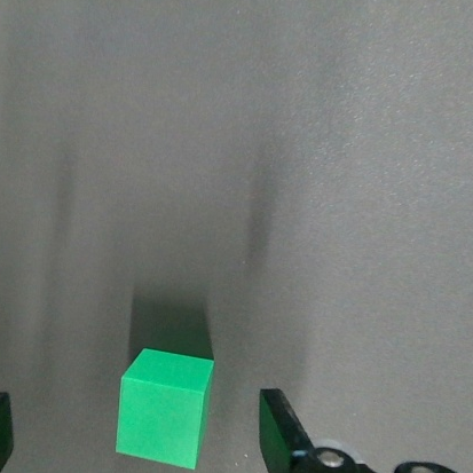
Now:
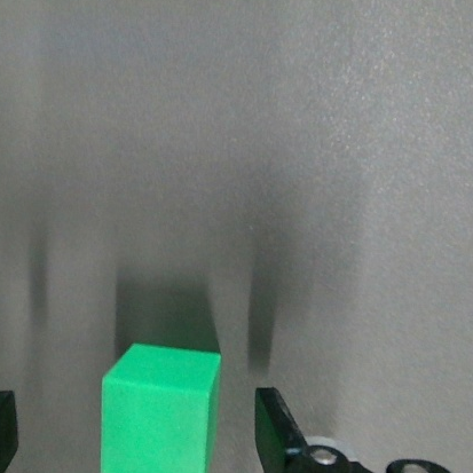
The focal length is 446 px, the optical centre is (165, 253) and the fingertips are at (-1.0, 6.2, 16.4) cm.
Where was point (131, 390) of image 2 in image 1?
[142, 387]
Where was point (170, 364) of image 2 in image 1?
[174, 367]
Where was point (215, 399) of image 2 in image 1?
[208, 395]
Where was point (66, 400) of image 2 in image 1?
[86, 392]
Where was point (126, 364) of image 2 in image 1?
[139, 365]
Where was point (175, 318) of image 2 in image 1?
[178, 330]
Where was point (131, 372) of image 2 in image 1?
[143, 372]
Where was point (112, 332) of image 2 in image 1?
[127, 338]
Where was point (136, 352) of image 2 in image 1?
[147, 356]
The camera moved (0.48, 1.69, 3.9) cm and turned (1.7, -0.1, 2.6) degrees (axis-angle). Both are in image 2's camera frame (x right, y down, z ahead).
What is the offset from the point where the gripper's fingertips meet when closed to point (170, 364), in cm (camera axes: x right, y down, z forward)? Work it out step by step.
In image 1: (174, 367)
Lens distortion: small
Without the rotation = (174, 367) rotated by (-1.7, 0.1, -2.6) degrees = (180, 381)
Parallax in y = 381 - 364 = 17 px
Pixels from centre = 381 - 253 = 128 px
Depth = (focal length × move down - pixels from centre × move ahead) / parallax = (446 × 1.69 - 128 × 3.9) / 17 = (753.74 - 499.2) / 17 = 254.54 / 17 = 15.0 cm
Right of the camera = (x - centre x) × depth / focal length = (170 - 165) × 15.0 / 446 = 0.2 cm
Down from the camera = (y - centre y) × depth / focal length = (364 - 253) × 15.0 / 446 = 3.7 cm
Offset = (right, down, depth) - fingertips = (0.2, 3.7, 15.0) - (-1.0, 6.2, 16.4) = (1.2, -2.5, -1.4) cm
Would the fingertips close on that exact spot? no
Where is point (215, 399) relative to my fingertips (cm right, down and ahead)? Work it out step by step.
In image 1: (208, 395)
Lens distortion: small
Without the rotation = (208, 395) rotated by (-1.7, 0.1, -2.6) degrees = (216, 408)
Parallax in y = 408 - 399 = 9 px, too small to triangulate
Depth ≈ 15.9 cm
Right of the camera = (x - centre x) × depth / focal length = (215 - 165) × 15.9 / 446 = 1.8 cm
Down from the camera = (y - centre y) × depth / focal length = (399 - 253) × 15.9 / 446 = 5.2 cm
Offset = (right, down, depth) - fingertips = (1.8, 5.2, 15.9) - (-1.0, 6.2, 16.4) = (2.8, -1.0, -0.5) cm
Would the fingertips close on that exact spot? maybe
